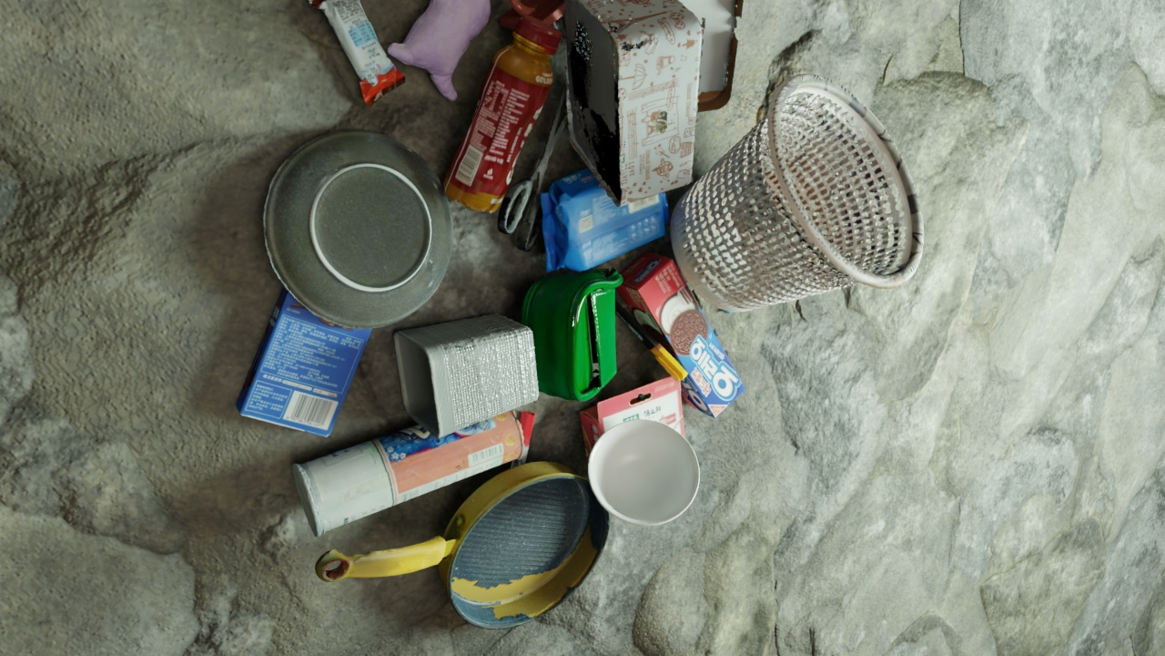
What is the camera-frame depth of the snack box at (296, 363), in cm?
76.4
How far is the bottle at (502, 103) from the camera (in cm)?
75.8
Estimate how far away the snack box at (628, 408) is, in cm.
96.5
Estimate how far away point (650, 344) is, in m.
0.924
